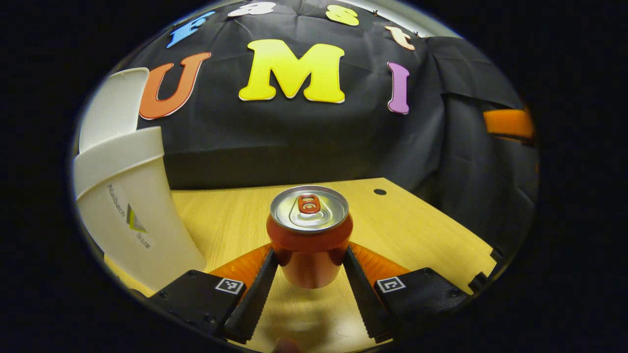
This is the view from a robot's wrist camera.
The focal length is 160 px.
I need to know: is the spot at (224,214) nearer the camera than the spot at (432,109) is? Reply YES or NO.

YES.

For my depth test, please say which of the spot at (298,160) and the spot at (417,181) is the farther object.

spot at (417,181)

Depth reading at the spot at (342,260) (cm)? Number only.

12.3

